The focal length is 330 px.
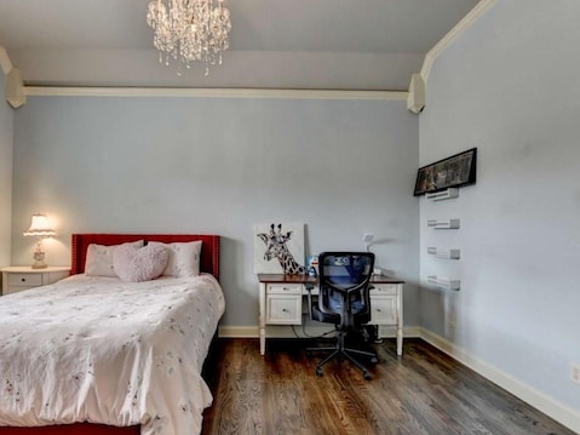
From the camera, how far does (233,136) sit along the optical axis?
371cm

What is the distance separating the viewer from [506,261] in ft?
8.59

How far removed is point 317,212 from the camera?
3778 millimetres

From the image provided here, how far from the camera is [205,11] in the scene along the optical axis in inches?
90.5

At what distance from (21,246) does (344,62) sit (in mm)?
4035

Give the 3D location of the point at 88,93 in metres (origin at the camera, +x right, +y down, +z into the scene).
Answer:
(-2.24, -1.37, 3.57)

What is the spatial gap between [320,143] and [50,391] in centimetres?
326

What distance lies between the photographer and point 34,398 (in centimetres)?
133

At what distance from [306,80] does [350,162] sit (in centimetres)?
101

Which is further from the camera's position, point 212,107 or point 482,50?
point 212,107

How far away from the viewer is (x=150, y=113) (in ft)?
11.9

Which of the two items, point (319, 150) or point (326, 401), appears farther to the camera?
point (319, 150)

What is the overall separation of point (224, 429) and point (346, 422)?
742 mm

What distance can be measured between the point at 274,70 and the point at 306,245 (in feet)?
6.25

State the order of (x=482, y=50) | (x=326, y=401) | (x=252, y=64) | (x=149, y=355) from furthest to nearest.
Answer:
(x=252, y=64) > (x=482, y=50) > (x=326, y=401) > (x=149, y=355)

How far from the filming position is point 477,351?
287 centimetres

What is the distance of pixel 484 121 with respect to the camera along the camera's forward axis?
289cm

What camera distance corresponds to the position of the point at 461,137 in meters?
3.19

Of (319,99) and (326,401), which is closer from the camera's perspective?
(326,401)

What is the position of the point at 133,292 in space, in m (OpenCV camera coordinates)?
(-1.18, 0.56, 2.38)

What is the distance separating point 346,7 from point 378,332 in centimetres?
312

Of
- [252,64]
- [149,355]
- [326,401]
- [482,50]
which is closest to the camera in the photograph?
[149,355]

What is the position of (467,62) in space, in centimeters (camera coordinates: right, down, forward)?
(155, -136, 313)
